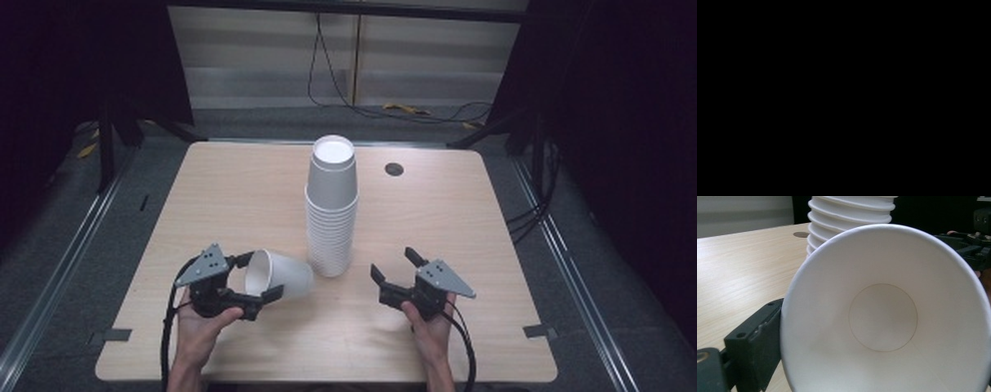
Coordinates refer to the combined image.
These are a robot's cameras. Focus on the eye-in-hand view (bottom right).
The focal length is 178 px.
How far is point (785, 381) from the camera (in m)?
0.17
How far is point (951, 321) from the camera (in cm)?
7.9
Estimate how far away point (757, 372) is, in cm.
6.3
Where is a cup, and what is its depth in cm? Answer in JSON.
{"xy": [883, 314], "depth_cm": 9.9}
